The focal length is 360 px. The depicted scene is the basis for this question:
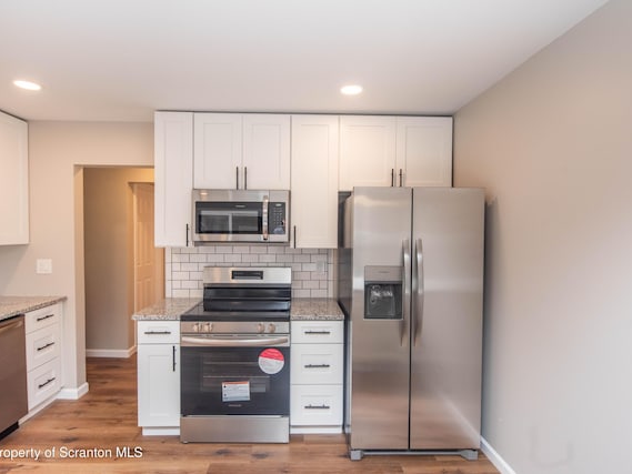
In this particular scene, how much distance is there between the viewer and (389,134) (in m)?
2.89

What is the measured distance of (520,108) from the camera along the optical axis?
2090 mm

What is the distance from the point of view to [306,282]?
3245mm

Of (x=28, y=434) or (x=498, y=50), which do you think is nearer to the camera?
(x=498, y=50)

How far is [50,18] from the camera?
1.54 metres

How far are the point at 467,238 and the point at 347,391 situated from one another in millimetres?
1340

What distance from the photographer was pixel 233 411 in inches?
98.3

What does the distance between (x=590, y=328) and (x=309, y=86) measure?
1960 mm

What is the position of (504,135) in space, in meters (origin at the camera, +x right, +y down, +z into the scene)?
(1.14, -0.61, 2.24)

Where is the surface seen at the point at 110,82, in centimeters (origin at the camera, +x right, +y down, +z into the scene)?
(-130, -97, 223)

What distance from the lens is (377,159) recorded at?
289 cm

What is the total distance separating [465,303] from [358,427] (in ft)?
3.49

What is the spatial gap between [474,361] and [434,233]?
87 centimetres

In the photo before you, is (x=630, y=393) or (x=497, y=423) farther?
(x=497, y=423)

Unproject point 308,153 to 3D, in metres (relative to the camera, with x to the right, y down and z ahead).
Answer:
(-0.06, -0.66, 2.85)

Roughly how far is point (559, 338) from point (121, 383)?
3585 mm

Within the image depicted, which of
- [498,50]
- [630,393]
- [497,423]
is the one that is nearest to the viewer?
[630,393]

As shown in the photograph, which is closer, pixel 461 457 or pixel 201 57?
pixel 201 57

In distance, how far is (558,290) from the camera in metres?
1.79

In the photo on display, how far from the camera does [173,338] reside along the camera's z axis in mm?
2529

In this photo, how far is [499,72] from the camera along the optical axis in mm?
2171

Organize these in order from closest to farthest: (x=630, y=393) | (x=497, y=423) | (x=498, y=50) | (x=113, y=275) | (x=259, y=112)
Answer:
(x=630, y=393) < (x=498, y=50) < (x=497, y=423) < (x=259, y=112) < (x=113, y=275)

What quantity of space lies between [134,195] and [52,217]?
3.66 ft
